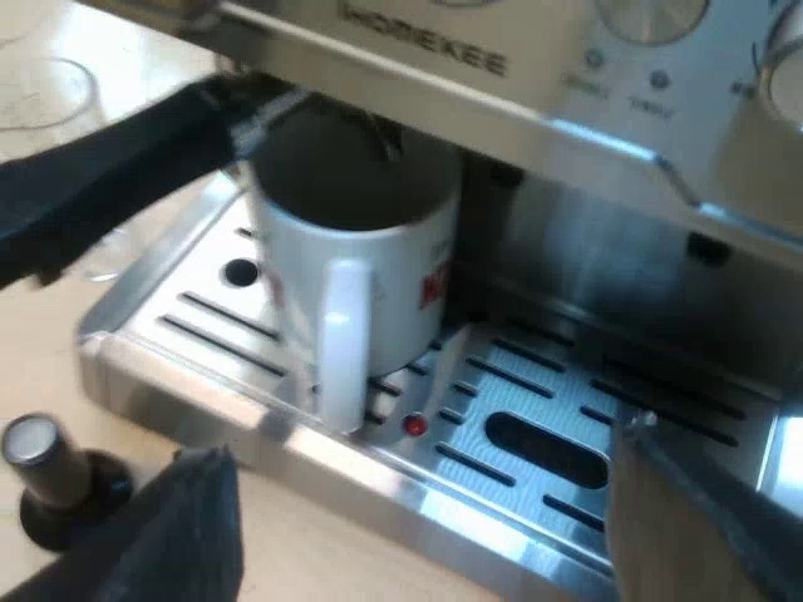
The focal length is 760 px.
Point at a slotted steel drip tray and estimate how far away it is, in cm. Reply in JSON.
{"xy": [522, 388], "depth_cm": 34.8}
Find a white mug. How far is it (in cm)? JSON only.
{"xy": [355, 220], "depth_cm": 31.5}
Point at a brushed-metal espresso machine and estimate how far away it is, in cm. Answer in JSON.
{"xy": [629, 279], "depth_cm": 34.1}
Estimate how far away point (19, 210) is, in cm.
20.0
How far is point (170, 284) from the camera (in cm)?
37.0
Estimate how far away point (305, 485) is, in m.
0.34
